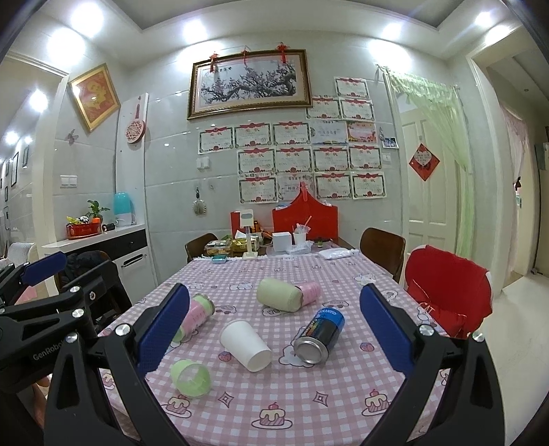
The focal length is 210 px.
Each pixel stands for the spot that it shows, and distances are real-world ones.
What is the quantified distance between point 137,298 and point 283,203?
1.350 metres

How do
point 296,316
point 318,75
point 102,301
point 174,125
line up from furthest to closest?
point 174,125
point 318,75
point 102,301
point 296,316

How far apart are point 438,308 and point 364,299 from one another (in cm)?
69.4

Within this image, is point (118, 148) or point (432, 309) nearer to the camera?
point (432, 309)

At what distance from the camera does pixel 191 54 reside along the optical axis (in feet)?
4.557

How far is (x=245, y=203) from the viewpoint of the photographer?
5.024ft

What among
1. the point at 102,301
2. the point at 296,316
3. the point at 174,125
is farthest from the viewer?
the point at 174,125

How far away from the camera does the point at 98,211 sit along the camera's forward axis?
3.927 ft

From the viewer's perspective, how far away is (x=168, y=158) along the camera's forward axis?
1.513 meters

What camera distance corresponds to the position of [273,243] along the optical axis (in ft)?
3.744

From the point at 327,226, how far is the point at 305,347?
1052mm

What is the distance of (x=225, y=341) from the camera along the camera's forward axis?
33.8 cm

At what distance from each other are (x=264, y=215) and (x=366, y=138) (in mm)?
975

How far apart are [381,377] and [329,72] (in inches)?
73.37

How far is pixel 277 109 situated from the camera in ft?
4.708

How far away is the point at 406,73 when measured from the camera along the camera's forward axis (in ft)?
4.268

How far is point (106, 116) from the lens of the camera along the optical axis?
1.273m

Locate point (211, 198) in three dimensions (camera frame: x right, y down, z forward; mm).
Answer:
(-466, -183, 1537)

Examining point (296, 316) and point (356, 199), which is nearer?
point (296, 316)

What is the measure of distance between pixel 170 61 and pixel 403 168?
2.283 metres

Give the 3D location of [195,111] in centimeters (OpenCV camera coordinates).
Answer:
(-62.8, -88.6, 144.9)

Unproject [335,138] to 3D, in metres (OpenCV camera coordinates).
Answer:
(0.446, -0.618, 1.443)

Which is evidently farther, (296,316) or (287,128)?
(287,128)
